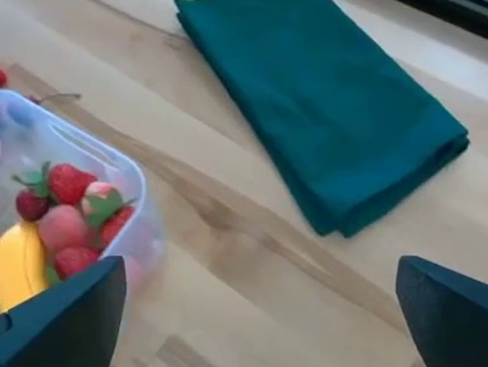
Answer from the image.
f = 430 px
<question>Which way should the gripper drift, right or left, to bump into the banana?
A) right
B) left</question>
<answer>B</answer>
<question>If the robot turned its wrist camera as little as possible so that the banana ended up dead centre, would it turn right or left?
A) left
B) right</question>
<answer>A</answer>
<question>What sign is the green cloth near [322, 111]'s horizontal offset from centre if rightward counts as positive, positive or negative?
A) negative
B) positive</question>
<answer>B</answer>
